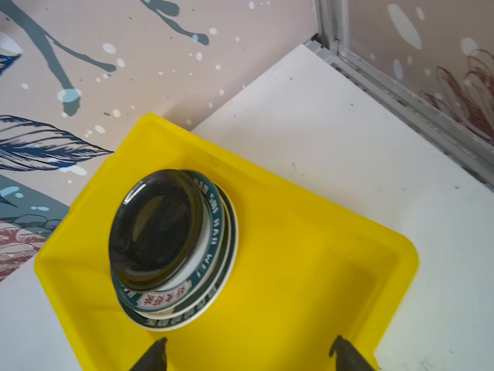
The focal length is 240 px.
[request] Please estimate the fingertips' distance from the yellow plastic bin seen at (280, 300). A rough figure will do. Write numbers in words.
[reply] nineteen centimetres
